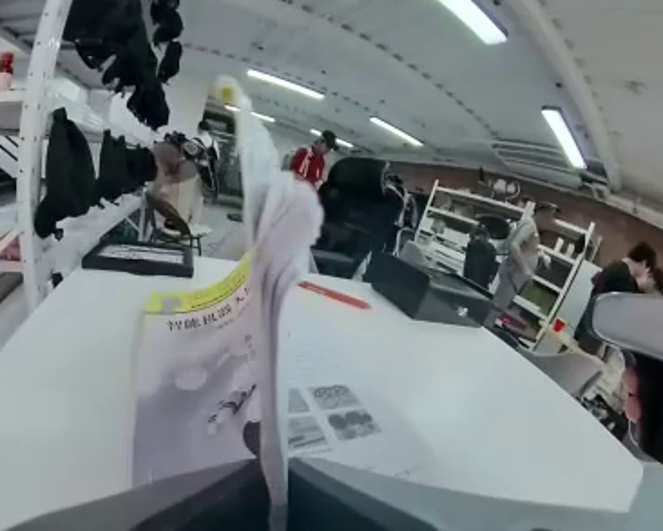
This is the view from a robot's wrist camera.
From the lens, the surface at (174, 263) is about 34.2 cm away.
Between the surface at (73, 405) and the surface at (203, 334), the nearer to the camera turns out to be the surface at (73, 405).
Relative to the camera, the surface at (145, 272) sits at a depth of 31.2 cm.
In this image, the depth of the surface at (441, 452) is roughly 17.2 cm.
